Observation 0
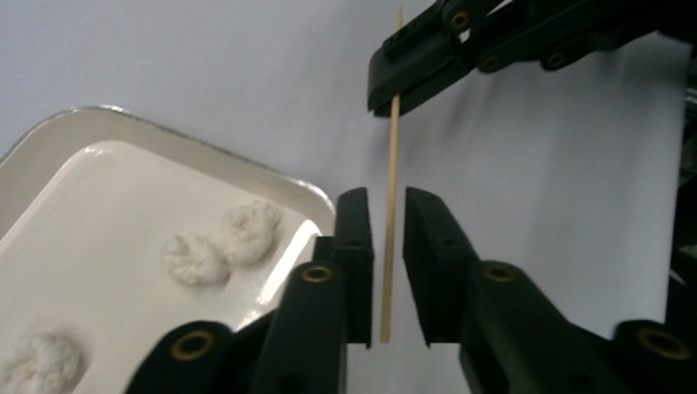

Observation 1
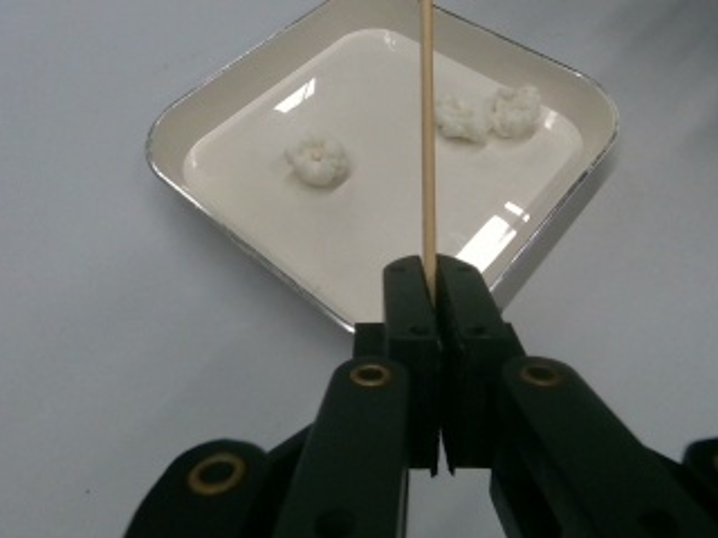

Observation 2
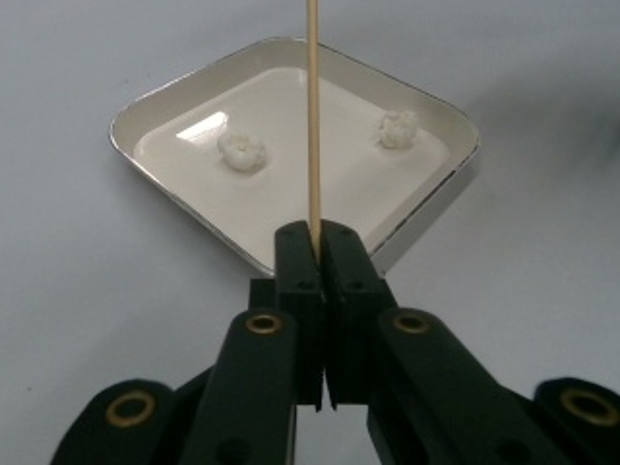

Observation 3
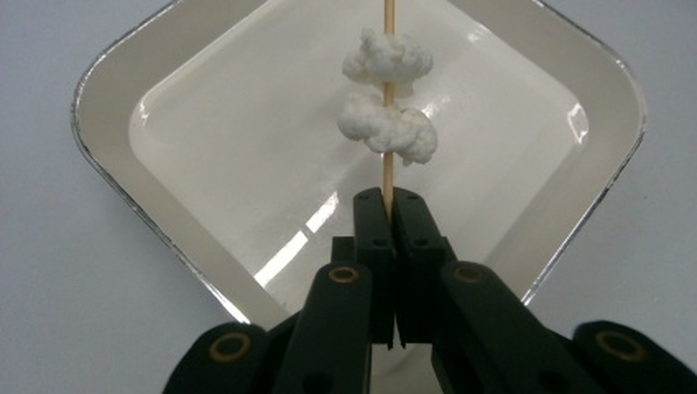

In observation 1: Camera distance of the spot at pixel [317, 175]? 19.2 centimeters
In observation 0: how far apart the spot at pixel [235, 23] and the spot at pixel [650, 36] 24.0 centimeters
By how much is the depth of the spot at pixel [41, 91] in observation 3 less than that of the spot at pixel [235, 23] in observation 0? 7.3 centimeters
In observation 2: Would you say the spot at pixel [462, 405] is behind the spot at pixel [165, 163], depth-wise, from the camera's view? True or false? false
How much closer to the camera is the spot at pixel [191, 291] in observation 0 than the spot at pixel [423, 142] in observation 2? 9.5 centimeters
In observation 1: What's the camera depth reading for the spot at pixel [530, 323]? 16.7 centimeters
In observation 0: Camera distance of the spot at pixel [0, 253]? 15.1 centimeters
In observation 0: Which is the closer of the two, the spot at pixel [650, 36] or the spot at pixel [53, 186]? the spot at pixel [53, 186]
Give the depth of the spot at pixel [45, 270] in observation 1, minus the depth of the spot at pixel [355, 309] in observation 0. 11.7 centimeters
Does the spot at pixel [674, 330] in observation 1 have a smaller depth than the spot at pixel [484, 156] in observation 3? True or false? false
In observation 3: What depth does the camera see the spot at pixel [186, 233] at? 10.9 centimeters
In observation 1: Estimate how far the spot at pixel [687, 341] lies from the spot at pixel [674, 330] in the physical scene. 0.5 centimeters
